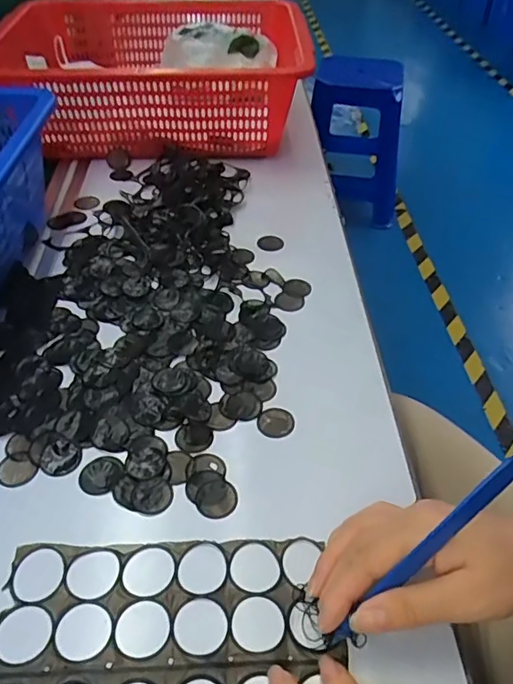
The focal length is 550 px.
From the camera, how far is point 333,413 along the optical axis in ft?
1.38

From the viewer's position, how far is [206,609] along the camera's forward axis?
31.5cm

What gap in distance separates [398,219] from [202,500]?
5.772ft

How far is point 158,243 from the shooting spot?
574 millimetres

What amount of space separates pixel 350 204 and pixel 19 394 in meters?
1.60

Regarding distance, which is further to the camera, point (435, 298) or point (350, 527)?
point (435, 298)

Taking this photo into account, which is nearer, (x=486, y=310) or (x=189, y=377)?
(x=189, y=377)

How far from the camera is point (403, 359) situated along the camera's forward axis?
1.43 metres

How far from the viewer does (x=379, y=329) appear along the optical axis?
1.53 metres

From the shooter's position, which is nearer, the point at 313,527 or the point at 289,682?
the point at 289,682

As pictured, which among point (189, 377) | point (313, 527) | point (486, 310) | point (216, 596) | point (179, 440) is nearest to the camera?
point (216, 596)

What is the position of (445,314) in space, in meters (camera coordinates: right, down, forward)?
(0.567, -0.081, 1.640)

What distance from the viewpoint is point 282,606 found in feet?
1.04

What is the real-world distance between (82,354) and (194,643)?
0.25 meters

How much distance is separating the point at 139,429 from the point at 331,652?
0.653 feet

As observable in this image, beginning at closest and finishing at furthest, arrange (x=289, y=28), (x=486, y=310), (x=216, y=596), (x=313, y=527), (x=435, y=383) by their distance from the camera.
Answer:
(x=216, y=596)
(x=313, y=527)
(x=289, y=28)
(x=435, y=383)
(x=486, y=310)

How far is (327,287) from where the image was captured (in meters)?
0.53

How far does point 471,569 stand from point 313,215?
43.9 cm

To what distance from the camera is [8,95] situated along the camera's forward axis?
0.55 metres

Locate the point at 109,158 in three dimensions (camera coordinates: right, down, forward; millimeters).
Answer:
(-181, -226, 694)

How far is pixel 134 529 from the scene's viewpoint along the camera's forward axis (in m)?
0.35

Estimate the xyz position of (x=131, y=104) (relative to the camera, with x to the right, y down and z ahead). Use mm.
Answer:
(-143, -270, 642)

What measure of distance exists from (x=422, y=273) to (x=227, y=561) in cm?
156.8
